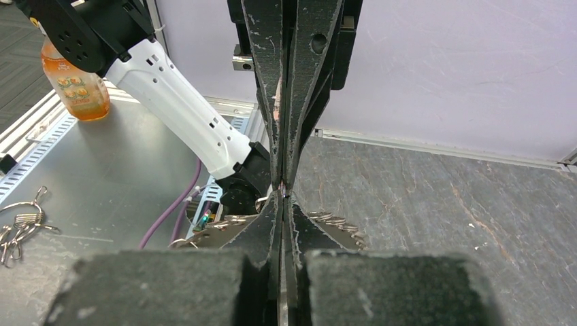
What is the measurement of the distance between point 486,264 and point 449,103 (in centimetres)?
35.1

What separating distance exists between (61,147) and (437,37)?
2.570 feet

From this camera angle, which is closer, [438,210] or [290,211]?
[290,211]

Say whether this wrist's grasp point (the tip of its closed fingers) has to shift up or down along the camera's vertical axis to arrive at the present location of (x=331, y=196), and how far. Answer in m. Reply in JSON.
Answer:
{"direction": "down", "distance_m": 0.047}

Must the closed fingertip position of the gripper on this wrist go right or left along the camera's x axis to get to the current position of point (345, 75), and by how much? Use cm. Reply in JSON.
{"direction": "right", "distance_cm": 4.0}

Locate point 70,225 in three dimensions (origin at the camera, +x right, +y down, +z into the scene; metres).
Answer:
(-0.366, 0.103, 0.492)

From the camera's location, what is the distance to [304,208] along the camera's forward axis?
551 mm

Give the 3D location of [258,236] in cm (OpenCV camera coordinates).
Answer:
(-0.9, 2.2, 8.9)

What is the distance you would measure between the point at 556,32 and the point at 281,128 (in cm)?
65.3

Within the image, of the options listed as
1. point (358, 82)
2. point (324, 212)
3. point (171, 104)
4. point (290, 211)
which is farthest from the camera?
point (358, 82)

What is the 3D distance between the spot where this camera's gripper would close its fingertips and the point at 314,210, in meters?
0.404

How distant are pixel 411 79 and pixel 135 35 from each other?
0.535m

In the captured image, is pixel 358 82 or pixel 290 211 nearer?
pixel 290 211

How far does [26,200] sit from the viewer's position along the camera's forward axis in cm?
51.6

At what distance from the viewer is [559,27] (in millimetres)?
522

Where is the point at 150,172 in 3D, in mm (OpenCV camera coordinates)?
(-269, 16, 579)

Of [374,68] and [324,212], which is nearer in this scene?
[324,212]

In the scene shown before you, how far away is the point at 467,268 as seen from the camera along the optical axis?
0.033 meters

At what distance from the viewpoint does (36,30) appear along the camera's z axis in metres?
2.359

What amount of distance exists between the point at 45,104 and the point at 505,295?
1.008 metres

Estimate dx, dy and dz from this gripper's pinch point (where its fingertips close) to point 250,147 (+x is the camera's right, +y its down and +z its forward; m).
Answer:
(-0.052, -0.041, 0.281)

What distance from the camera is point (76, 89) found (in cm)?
59.1

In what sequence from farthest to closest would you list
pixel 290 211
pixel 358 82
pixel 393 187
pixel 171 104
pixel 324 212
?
pixel 358 82 → pixel 393 187 → pixel 324 212 → pixel 171 104 → pixel 290 211

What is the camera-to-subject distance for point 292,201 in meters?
0.130

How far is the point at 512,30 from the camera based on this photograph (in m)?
0.535

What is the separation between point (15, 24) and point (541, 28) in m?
3.389

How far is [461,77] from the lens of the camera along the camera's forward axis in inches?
24.14
